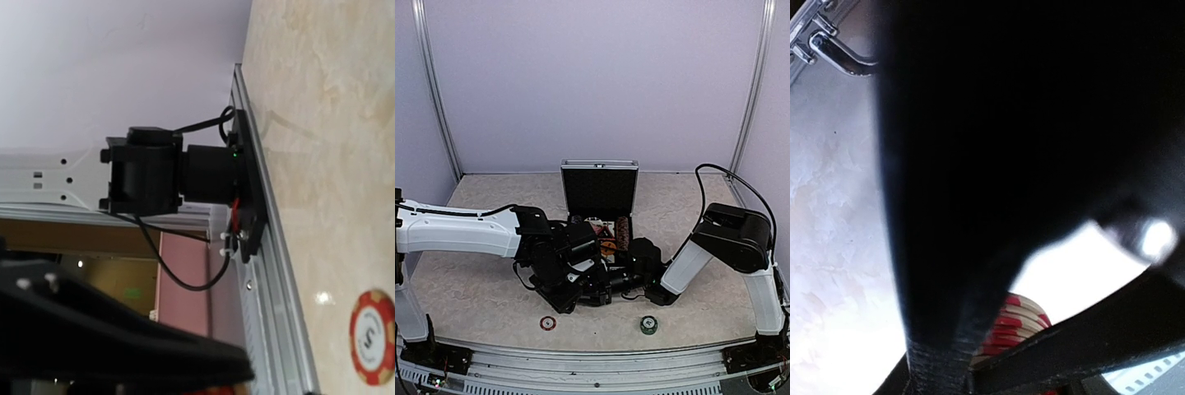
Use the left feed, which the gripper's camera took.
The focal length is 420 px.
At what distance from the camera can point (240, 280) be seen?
1.424 feet

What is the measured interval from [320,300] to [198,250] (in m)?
0.532

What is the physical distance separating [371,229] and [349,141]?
51 mm

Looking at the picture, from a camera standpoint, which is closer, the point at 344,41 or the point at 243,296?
the point at 344,41

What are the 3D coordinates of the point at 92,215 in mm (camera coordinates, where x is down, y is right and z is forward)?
(32, -189, 747)

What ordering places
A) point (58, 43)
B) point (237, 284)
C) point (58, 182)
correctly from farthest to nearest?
1. point (58, 43)
2. point (237, 284)
3. point (58, 182)

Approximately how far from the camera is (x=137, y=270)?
4.746 m

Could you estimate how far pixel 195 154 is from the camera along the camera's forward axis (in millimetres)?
431

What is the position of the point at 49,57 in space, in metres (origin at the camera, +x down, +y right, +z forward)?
(-0.207, -0.219, 0.586)

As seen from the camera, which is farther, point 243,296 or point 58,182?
point 243,296

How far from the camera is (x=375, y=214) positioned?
6.79 inches

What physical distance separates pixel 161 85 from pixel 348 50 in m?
0.449

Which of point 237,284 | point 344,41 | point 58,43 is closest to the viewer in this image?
point 344,41

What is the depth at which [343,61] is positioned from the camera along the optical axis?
215 millimetres

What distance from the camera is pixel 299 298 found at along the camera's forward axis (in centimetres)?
26.4

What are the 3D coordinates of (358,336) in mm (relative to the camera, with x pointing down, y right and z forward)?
(61, 71, 172)

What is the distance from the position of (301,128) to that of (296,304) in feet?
0.391

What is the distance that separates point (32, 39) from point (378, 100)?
0.536 m

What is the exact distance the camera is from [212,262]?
2.203ft

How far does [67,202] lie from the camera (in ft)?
1.275

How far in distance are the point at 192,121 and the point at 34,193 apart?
1.153ft

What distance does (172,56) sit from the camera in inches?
23.18

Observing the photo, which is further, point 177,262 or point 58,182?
point 177,262
